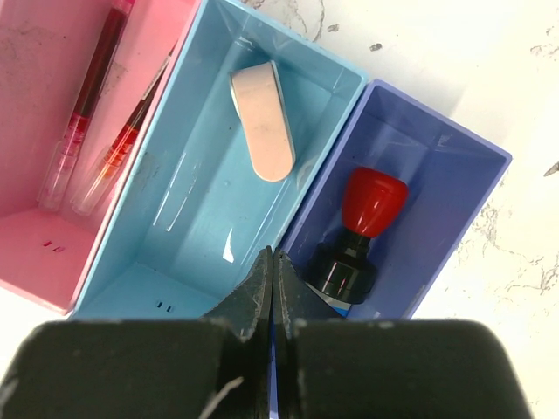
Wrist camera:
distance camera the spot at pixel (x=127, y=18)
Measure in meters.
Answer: 0.199 meters
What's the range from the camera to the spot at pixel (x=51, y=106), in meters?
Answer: 0.190 meters
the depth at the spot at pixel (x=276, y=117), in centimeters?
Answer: 17.6 centimeters
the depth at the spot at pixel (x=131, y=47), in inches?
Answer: 8.0 inches
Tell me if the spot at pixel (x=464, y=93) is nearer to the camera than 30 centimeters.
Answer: Yes
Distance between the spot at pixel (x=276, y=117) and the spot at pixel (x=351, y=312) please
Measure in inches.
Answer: 5.2 inches
